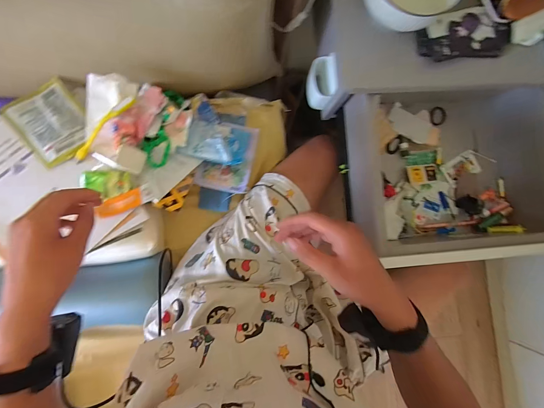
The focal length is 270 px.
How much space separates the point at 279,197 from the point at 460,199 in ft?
1.330

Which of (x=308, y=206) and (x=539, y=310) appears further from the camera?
(x=539, y=310)

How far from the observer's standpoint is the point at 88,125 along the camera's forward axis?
50.1 centimetres

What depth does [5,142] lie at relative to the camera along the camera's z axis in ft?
1.605

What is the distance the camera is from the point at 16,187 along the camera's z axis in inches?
18.72

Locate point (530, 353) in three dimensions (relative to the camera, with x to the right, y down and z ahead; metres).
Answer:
(0.971, 0.563, 1.028)

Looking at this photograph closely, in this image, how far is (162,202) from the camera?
52.1 centimetres

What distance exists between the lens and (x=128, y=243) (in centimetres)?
51.2

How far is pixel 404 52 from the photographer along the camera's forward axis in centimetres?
48.5

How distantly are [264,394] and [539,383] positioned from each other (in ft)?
4.350

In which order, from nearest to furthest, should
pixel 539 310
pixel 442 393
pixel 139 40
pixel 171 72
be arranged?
pixel 442 393, pixel 139 40, pixel 171 72, pixel 539 310

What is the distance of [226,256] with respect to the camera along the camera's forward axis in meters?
0.499

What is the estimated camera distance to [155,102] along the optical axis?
52.3cm

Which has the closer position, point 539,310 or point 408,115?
point 408,115

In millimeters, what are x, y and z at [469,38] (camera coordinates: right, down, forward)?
(334, -280, 463)

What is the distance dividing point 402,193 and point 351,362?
36.2cm

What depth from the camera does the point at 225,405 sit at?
271 millimetres

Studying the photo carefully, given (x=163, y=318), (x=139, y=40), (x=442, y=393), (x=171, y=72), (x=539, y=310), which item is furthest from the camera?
(x=539, y=310)

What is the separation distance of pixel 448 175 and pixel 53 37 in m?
0.792

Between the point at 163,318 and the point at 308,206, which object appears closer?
the point at 163,318

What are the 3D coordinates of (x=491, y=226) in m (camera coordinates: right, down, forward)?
(0.496, 0.050, 0.617)

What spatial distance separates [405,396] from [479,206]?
1.374 ft

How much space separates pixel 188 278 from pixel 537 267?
3.517ft
